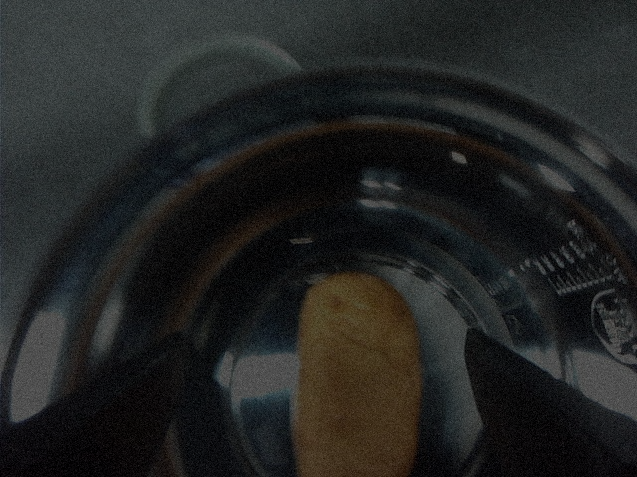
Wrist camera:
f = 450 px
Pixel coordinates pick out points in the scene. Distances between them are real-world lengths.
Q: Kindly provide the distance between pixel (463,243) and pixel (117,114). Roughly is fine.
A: Around 25 cm, point to point.
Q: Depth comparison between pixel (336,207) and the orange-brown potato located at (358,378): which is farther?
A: Pixel (336,207), by depth.
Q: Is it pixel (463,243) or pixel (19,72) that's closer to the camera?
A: The closer one is pixel (463,243).
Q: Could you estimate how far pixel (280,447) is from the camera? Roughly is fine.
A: That's 22 cm.
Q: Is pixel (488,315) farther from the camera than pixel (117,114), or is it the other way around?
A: My answer is pixel (117,114).
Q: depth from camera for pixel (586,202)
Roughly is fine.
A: Maybe 15 cm.
